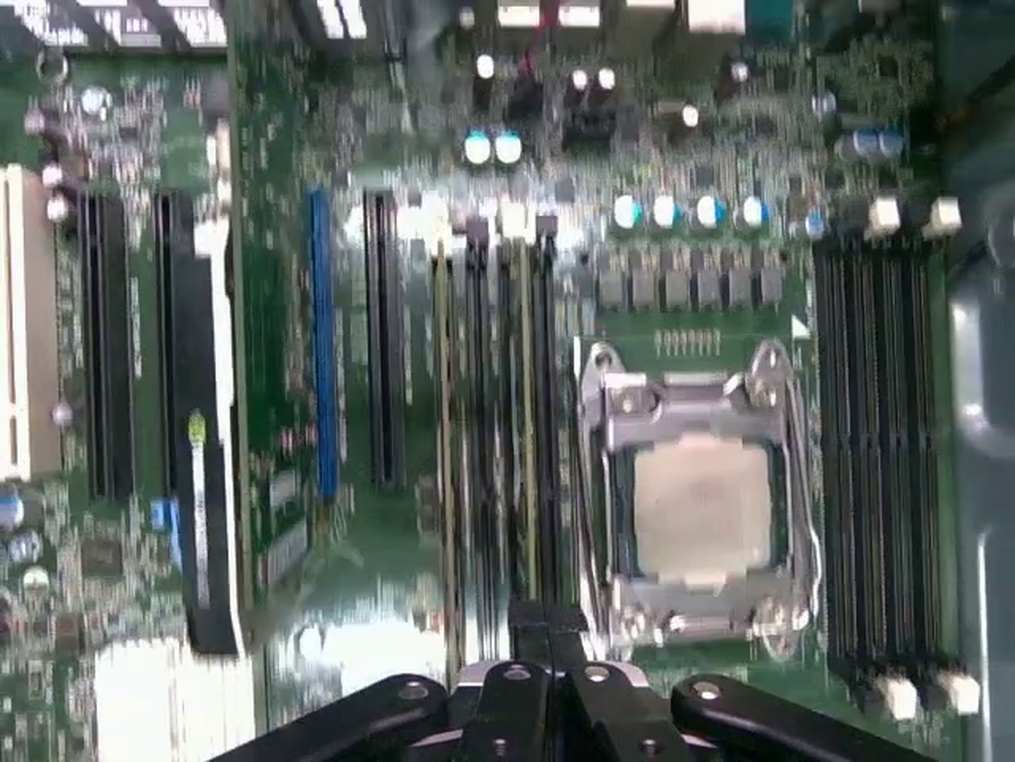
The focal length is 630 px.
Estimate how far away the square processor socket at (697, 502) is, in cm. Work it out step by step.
Real span ≈ 8.3 cm
Edge pixels: (696, 373), (699, 638)
Span in the image = sqrt((699 - 696)^2 + (638 - 373)^2) = 265 px
Distance = focal length * real span / span in the image = 630 * 8.3 / 265 = 19.7 cm
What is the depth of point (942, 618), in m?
0.204
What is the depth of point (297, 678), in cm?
19.1
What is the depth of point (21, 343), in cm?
17.2
